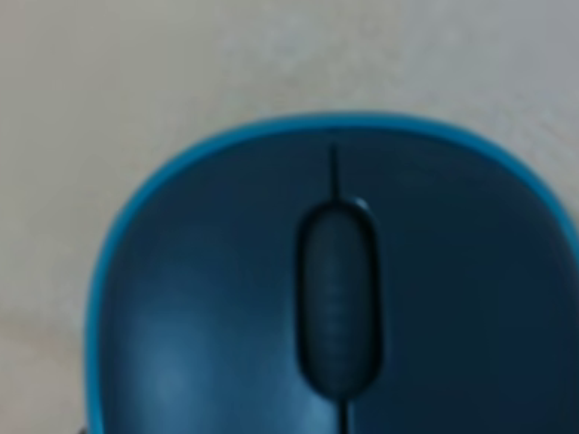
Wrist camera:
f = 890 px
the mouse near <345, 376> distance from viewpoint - 3.7 in
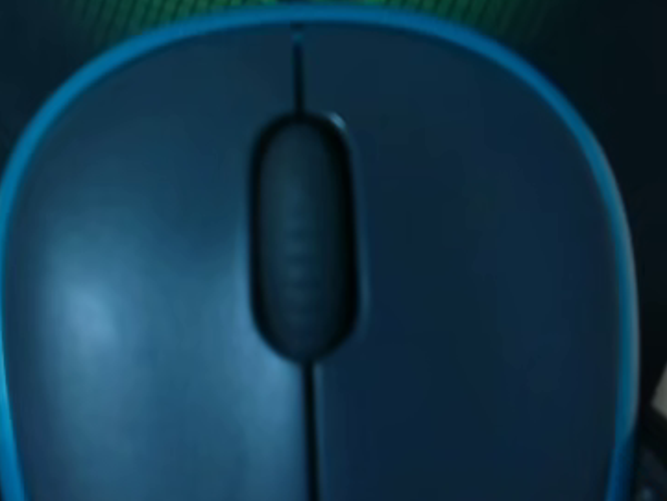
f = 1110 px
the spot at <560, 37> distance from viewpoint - 10.7 in
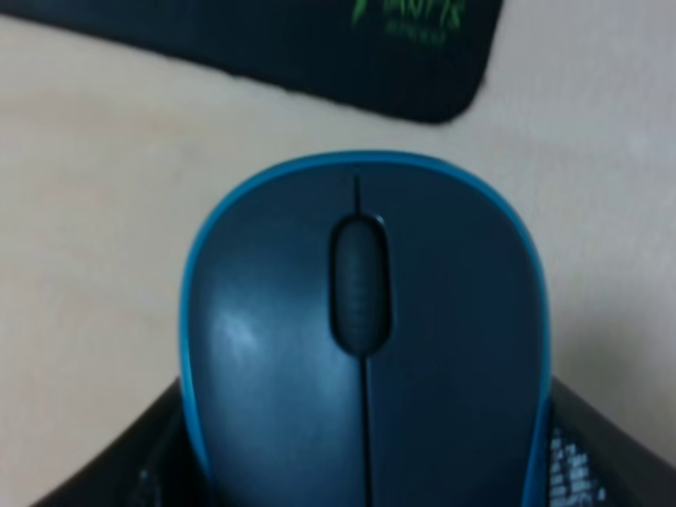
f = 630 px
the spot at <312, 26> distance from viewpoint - 10.1 in
